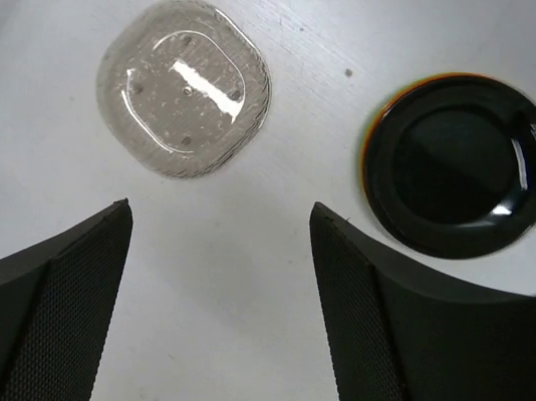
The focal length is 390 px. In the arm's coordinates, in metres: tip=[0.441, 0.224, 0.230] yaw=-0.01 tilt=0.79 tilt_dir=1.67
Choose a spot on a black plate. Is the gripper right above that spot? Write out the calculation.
Black plate: pixel (460, 172)
Spot straight below the gripper: (255, 160)
Offset right in the image ≈ 0.173 m
Offset up in the image ≈ -0.005 m
Image right, in the arm's axes = (cos(yaw), sin(yaw)) = (cos(-0.01), sin(-0.01)) = (1.000, -0.010)
Image up, in the arm's axes = (-sin(yaw), cos(yaw)) = (0.010, 1.000)
Move = offset right × image right + offset up × image up = 0.173 × (1.000, -0.010) + (-0.005) × (0.010, 1.000) = (0.173, -0.007) m
Target = tip + move = (0.441, 0.224) + (0.173, -0.007) = (0.614, 0.217) m
Length of the move = √(0.173² + (-0.007)²) = 0.173 m
Lined up (within 0.02 m)? 0.173 ≥ 0.02, so no
